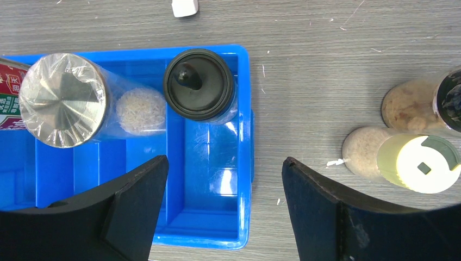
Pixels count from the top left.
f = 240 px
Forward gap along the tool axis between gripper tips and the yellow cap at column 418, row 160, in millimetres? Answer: Close to 20 mm.
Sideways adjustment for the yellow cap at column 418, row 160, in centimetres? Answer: About 15.5 cm right, I think.
